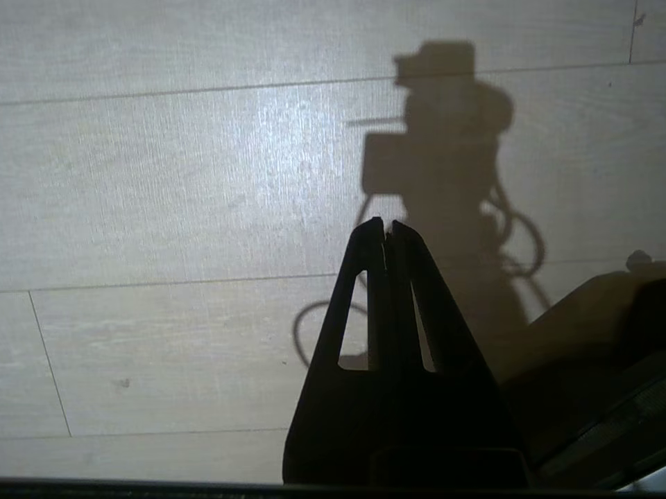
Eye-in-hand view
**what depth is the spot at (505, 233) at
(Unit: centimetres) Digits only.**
46.8

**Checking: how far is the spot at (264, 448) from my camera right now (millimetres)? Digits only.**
558

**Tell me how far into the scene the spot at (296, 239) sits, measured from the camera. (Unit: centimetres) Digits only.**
47.8

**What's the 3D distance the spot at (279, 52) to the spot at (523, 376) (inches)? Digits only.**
17.2

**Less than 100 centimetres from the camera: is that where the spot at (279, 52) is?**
yes

